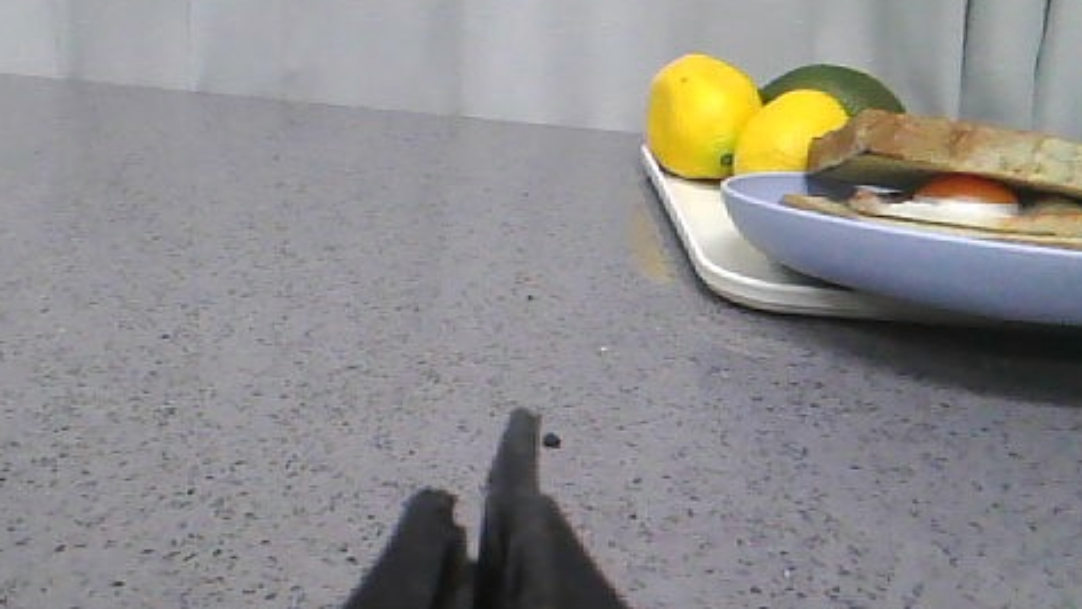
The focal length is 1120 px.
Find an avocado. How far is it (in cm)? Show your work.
Position in the image: (836, 81)
Edges: (773, 79), (900, 99)
Span in the image = sqrt((900 - 773)^2 + (99 - 79)^2) = 129 px
Real span ≈ 7.2 cm
Depth = focal length * real span / span in the image = 1120 * 7.2 / 129 = 62.5 cm
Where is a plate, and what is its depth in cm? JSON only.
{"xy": [973, 273], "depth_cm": 38.8}
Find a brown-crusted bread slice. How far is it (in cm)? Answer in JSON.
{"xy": [996, 161], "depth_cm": 45.5}
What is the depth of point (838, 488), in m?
0.332
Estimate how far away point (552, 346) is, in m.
0.414
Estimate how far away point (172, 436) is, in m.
0.329
